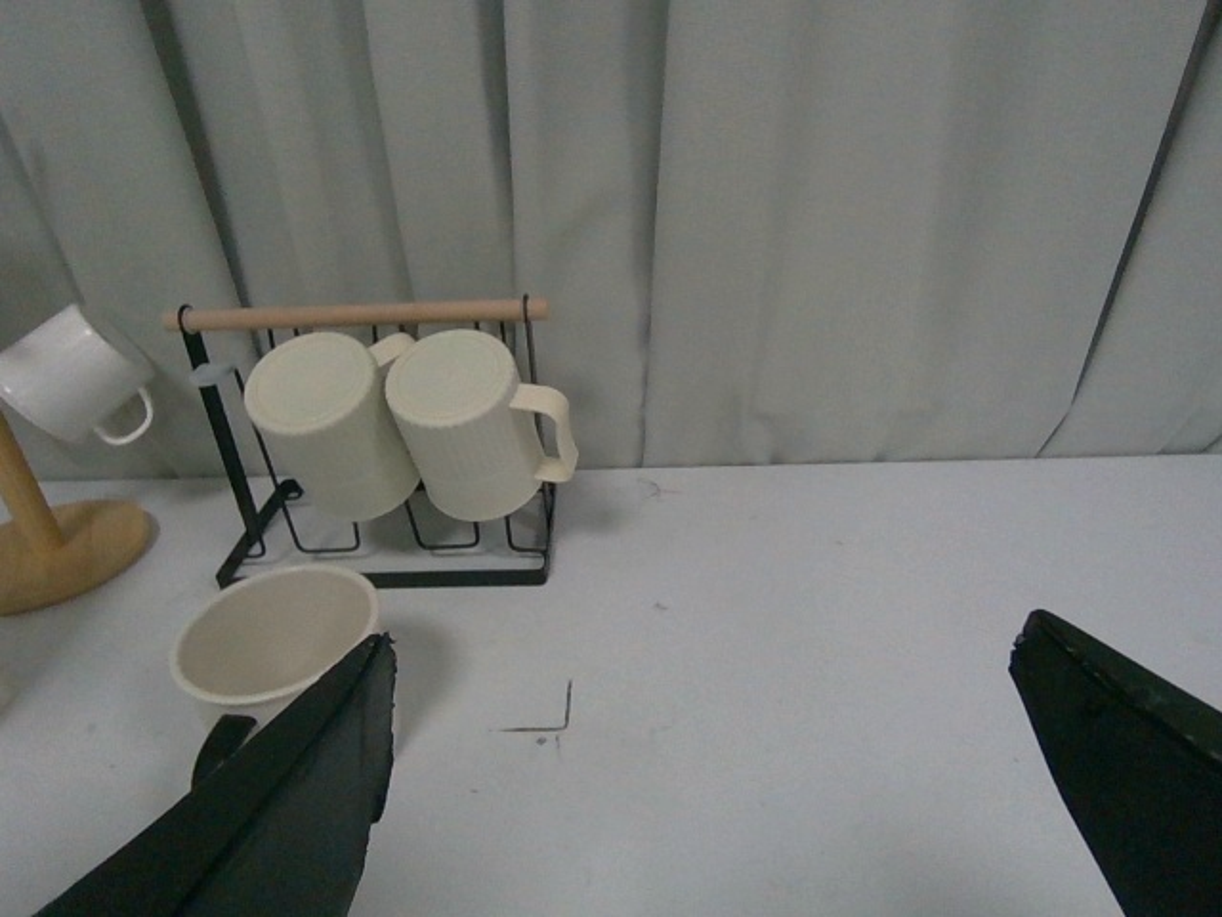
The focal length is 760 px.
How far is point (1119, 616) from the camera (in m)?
0.476
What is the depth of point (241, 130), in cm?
48.6
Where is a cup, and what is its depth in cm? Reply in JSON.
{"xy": [464, 409], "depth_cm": 41.5}
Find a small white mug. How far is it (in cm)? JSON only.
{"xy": [316, 405], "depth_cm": 41.9}
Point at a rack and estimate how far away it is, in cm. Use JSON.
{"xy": [516, 562], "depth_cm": 53.0}
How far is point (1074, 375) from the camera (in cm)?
57.1
